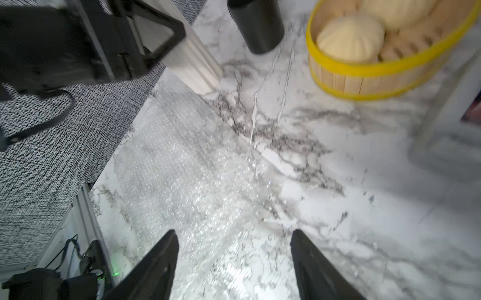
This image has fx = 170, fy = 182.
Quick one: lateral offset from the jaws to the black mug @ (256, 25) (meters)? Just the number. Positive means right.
0.037

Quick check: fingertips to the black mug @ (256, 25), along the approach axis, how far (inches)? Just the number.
11.8

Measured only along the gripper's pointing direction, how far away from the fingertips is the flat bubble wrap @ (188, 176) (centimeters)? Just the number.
22.7

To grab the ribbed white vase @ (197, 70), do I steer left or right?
left

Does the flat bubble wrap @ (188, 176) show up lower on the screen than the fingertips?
no

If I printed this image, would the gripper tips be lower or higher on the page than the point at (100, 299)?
higher

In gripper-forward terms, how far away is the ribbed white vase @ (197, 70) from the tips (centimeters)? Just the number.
18.6

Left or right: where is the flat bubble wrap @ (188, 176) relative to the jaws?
left

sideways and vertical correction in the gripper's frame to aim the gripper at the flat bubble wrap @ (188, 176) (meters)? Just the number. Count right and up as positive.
-0.100, -0.123

